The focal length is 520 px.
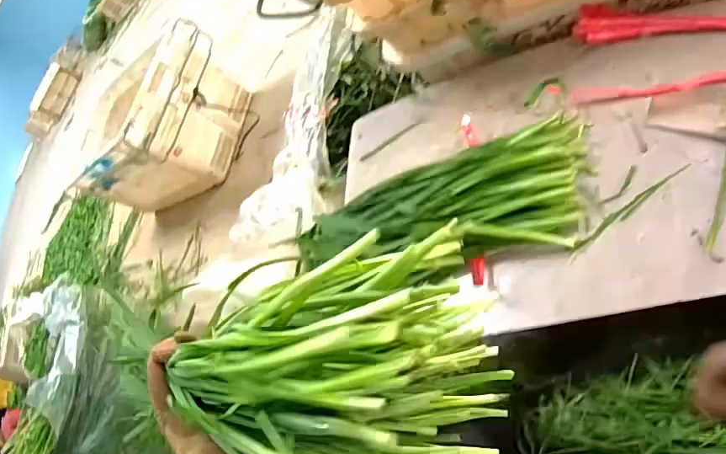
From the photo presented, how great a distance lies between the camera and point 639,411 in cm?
50.3

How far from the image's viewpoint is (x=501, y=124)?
680 mm

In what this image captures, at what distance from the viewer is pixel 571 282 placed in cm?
52.8

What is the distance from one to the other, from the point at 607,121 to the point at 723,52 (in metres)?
0.194

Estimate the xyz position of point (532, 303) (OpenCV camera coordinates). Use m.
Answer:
(0.185, 0.081, 0.540)

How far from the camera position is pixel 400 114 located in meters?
0.830

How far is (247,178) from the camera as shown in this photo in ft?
5.790

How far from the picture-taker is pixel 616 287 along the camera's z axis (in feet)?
1.613

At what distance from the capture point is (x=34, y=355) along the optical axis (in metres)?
2.354

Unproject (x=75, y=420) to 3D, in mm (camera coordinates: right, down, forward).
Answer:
(-738, 413, 1076)

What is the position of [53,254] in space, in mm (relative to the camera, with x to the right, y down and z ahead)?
(-1819, 42, 2628)

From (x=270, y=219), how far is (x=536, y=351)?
0.544 m

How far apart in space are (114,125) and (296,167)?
140.0 cm

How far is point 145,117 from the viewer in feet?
4.877

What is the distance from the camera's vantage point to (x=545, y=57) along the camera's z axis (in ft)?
2.353
